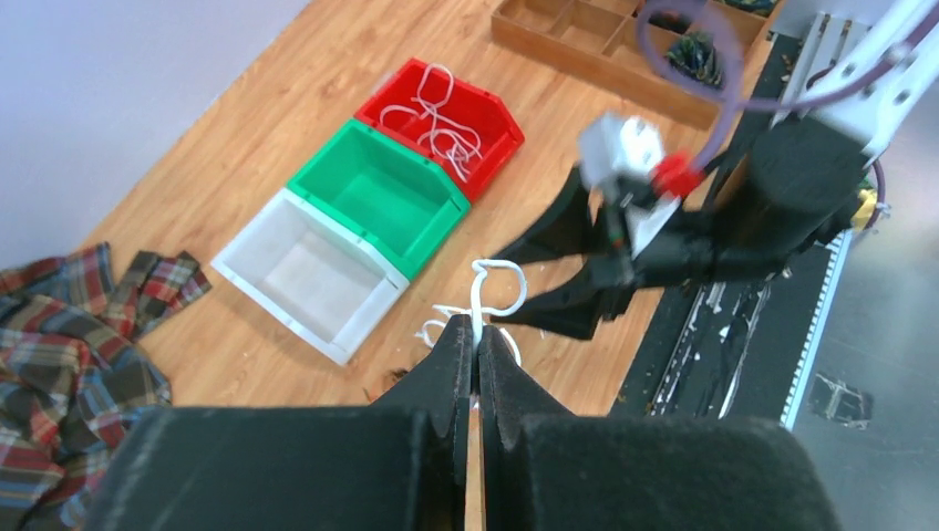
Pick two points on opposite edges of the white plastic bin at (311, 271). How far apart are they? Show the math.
Real size ≈ 18.6 cm
Edge pixels: (249, 222), (377, 324)
Size in pixels = √((377 - 249)² + (324 - 222)²) = 164 px
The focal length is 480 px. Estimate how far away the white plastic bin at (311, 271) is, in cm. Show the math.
Depth = focal length × real size / size in pixels = 480 × 18.6 / 164 = 54.4 cm
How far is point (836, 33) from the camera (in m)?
0.690
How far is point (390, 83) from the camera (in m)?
0.611
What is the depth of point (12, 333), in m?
0.568
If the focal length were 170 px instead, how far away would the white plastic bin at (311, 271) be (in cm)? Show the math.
Depth = focal length × real size / size in pixels = 170 × 18.6 / 164 = 19.3 cm
